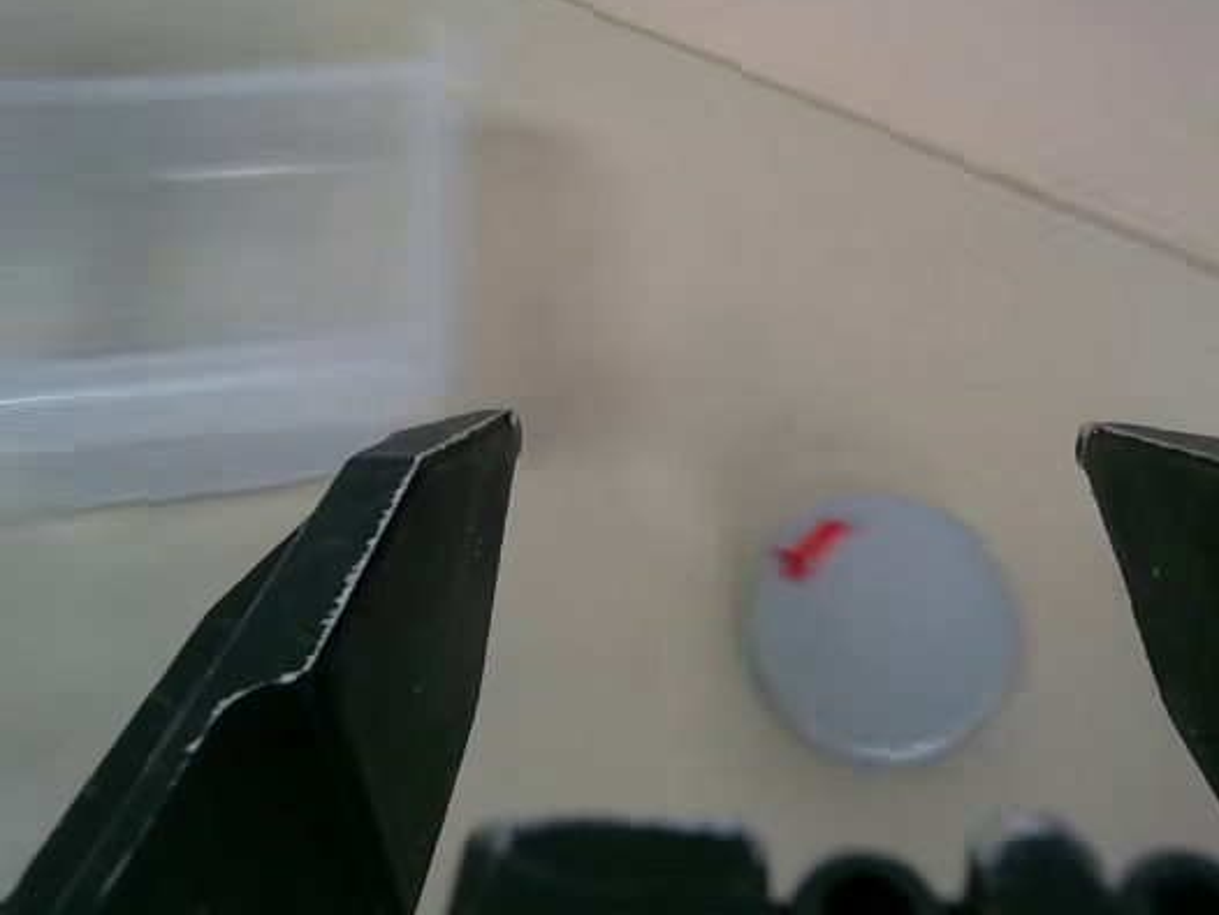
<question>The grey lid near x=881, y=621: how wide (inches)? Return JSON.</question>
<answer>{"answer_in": 1.9}</answer>
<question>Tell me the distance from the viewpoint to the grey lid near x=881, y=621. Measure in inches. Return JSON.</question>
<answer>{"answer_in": 6.2}</answer>
